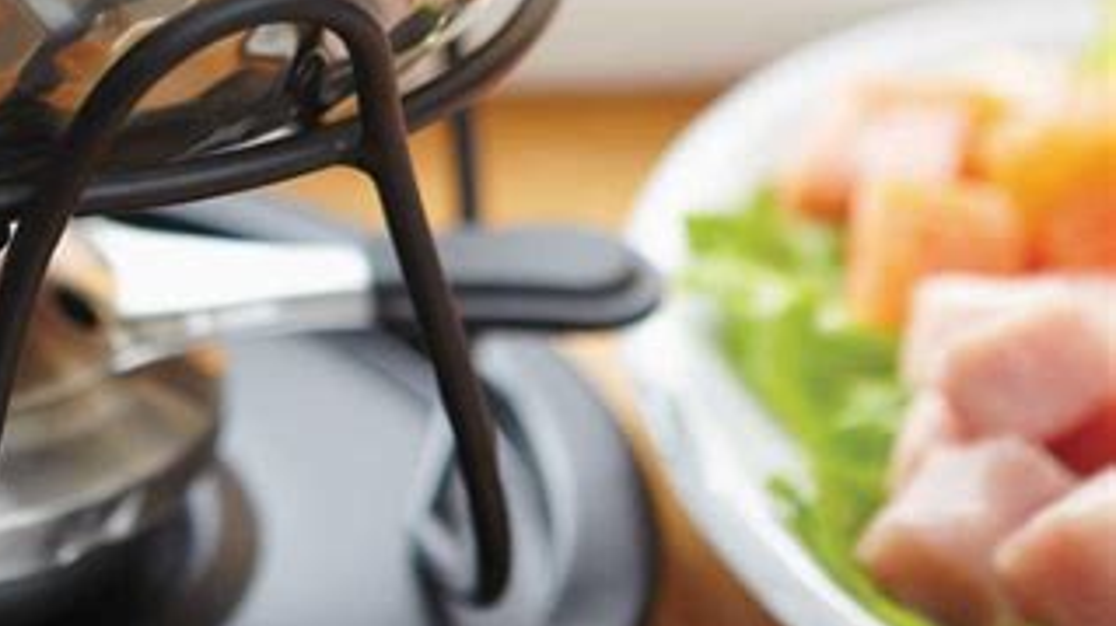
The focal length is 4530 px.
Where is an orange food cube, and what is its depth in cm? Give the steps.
Location: (879, 145)
Edges: (778, 190), (981, 99)
Span in pixels = sqrt((981 - 778)^2 + (190 - 99)^2) = 222 px
True span: about 3.9 cm
Distance from the camera = focal length * true span / span in pixels = 4530 * 3.9 / 222 = 79.6 cm
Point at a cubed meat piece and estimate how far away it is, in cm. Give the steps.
Location: (960, 533)
Edges: (907, 603), (1023, 442)
Span in pixels = sqrt((1023 - 907)^2 + (603 - 442)^2) = 198 px
True span: about 3.0 cm
Distance from the camera = focal length * true span / span in pixels = 4530 * 3.0 / 198 = 68.6 cm
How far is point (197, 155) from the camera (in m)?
0.60
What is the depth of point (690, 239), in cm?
77.3
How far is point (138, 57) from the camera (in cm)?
57.3
